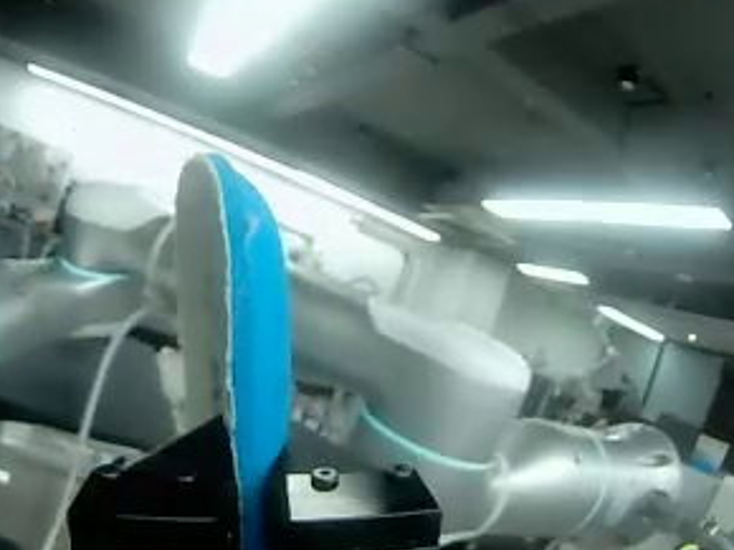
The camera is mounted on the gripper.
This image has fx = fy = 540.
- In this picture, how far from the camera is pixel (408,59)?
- Approximately 366.0 cm.
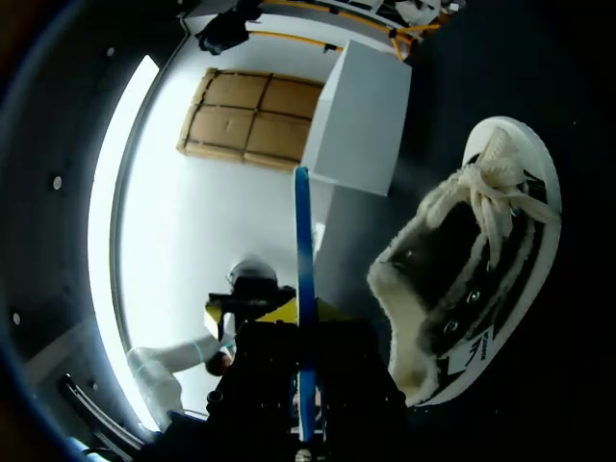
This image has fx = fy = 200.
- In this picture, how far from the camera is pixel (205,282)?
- Approximately 153.1 cm.
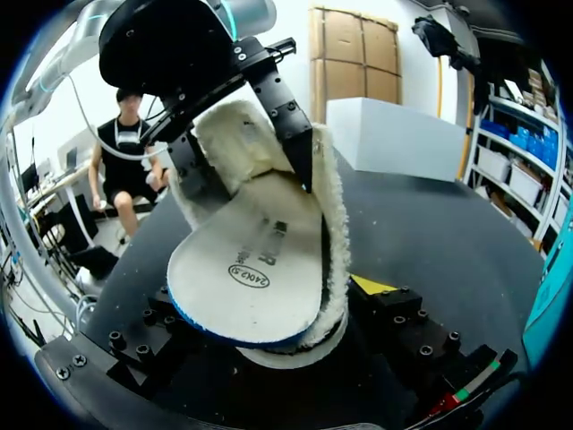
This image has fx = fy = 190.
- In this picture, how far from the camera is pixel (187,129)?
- Approximately 11.6 cm.
